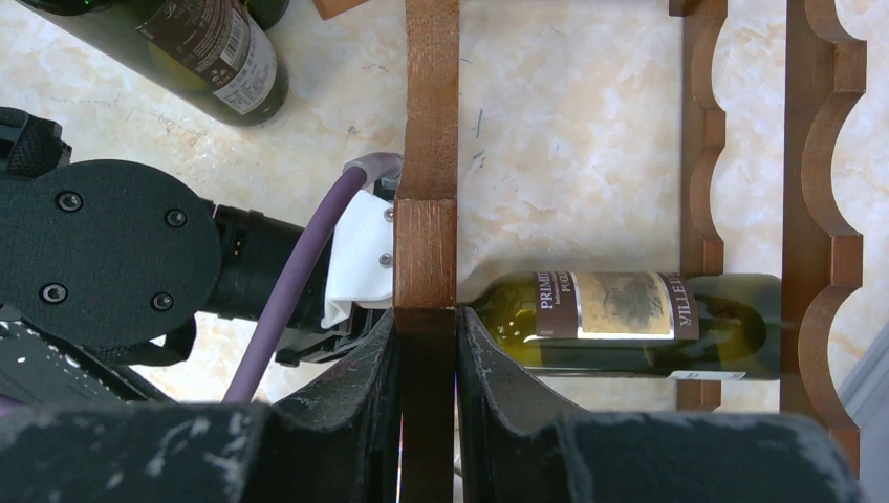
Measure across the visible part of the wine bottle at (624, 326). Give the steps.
Actual size ≈ 6.7 cm
Edge pixels: (624, 375), (626, 273)
Size in pixels = √((626 - 624)² + (375 - 273)²) = 102 px
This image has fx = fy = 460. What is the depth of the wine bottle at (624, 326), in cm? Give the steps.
Distance from the camera = focal length · actual size / size in pixels = 460 · 6.7 / 102 = 30.2 cm
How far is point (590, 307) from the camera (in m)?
0.291
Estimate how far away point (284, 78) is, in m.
0.354
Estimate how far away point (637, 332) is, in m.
0.285
